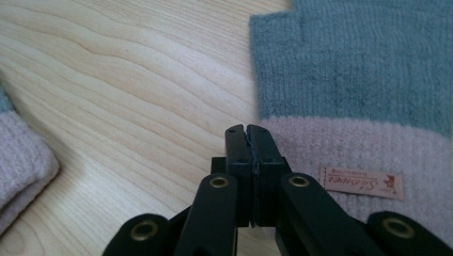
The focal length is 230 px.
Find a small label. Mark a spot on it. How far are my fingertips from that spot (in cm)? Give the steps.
Where the fingertips would meet: at (244, 141), depth ~ 11.2 cm
Small label: at (362, 182), depth ~ 8.9 cm
Forward = object depth - fingertip depth = 8.9 - 11.2 = -2.3 cm
Right of the fingertips ~ 4.4 cm
Down from the fingertips ~ 1.5 cm
Distance = sqrt(forward**2 + right**2 + down**2) = sqrt((-2.3)**2 + 4.4**2 + 1.5**2) = 5.2 cm
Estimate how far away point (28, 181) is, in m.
0.117
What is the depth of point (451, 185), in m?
0.105
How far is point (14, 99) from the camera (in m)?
0.149
